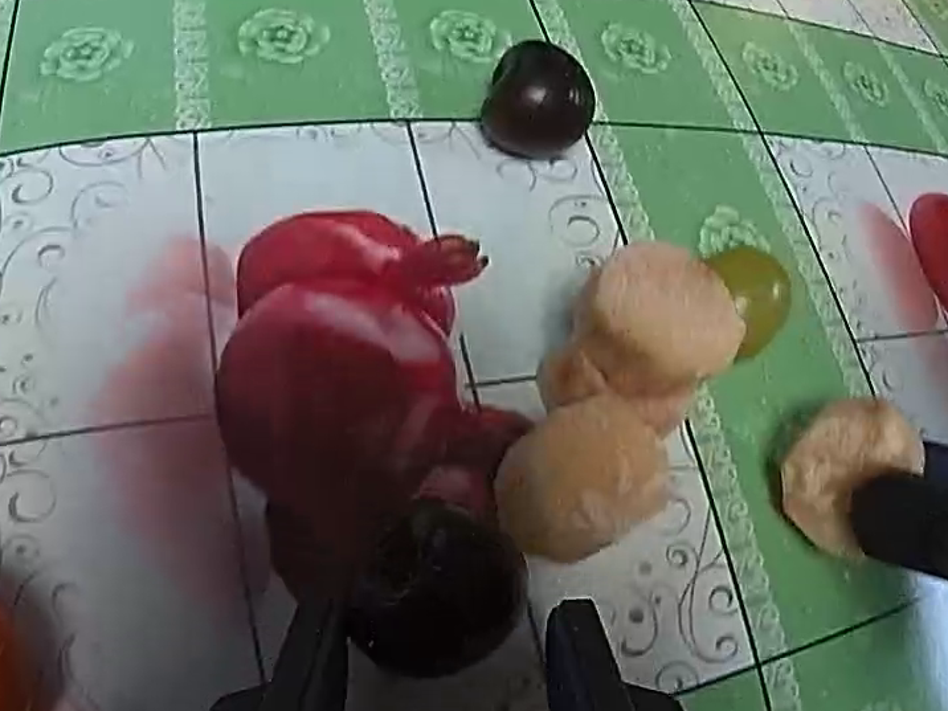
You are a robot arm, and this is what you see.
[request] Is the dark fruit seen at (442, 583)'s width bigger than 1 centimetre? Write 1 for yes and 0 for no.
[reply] 1
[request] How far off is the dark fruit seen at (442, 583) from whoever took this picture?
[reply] about 11.5 centimetres
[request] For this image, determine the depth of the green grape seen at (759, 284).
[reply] about 16.7 centimetres
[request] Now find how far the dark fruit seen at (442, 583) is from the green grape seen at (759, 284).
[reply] about 10.1 centimetres
